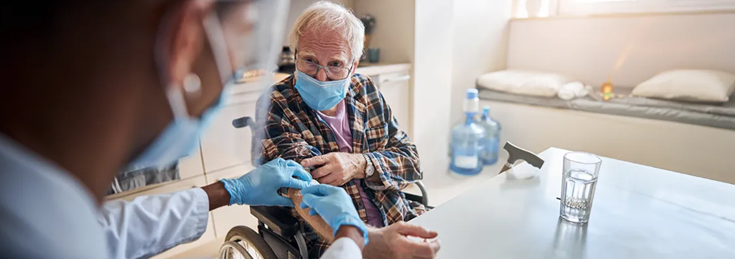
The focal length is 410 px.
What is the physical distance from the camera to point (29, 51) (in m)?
0.26

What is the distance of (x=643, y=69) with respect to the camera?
2848mm

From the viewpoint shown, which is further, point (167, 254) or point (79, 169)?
point (167, 254)

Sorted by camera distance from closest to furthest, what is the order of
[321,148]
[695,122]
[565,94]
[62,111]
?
1. [62,111]
2. [321,148]
3. [695,122]
4. [565,94]

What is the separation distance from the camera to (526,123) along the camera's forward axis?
9.65 ft

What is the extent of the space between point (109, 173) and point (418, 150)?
2.53 meters

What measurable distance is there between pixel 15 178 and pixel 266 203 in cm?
71

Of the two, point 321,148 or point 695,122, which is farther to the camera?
point 695,122

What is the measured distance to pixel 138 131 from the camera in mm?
330

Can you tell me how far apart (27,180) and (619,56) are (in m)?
3.38

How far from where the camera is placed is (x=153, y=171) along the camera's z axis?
0.51m

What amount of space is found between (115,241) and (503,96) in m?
2.78

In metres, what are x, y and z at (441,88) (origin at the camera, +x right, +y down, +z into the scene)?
(0.51, -0.28, 2.85)

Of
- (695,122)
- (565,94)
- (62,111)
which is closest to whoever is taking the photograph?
(62,111)

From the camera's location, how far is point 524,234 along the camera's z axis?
85cm

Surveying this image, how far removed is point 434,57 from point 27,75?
2608mm

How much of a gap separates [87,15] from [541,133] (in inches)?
117

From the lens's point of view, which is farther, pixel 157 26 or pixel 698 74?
pixel 698 74

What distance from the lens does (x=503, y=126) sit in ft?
10.1

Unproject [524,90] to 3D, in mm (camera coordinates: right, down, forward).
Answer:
(1116, -279, 2925)

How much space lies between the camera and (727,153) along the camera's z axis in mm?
2173

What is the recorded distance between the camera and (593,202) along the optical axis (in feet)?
3.28

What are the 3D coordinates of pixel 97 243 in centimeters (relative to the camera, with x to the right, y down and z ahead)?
(-21, 9, 31)
